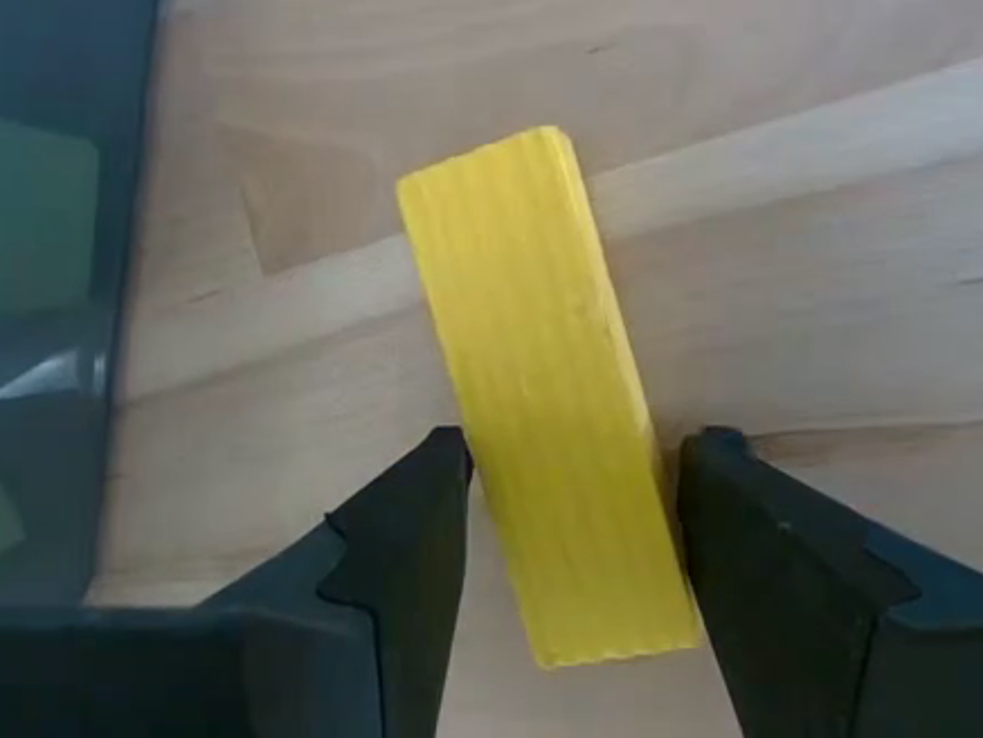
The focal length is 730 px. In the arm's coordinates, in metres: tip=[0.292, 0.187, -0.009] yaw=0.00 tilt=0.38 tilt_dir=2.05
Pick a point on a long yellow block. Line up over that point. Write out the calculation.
Long yellow block: at (545, 388)
Where the gripper would land: (564, 465)
Gap right in the image: about -0.002 m
Gap up in the image: about 0.012 m
Image right, in the arm's axes = (cos(yaw), sin(yaw)) = (cos(0.00), sin(0.00)) = (1.000, 0.000)
Image up, in the arm's axes = (-sin(yaw), cos(yaw)) = (0.000, 1.000)
Move = gap right * image right + gap up * image up = -0.002 * (1.000, 0.000) + 0.012 * (0.000, 1.000) = (-0.002, 0.012) m
Target = tip + move = (0.292, 0.187) + (-0.002, 0.012) = (0.290, 0.199) m
Distance to move = sqrt((-0.002)^2 + 0.012^2) = 0.012 m
Already lined up (within 0.02 m)? 0.012 < 0.02, so yes
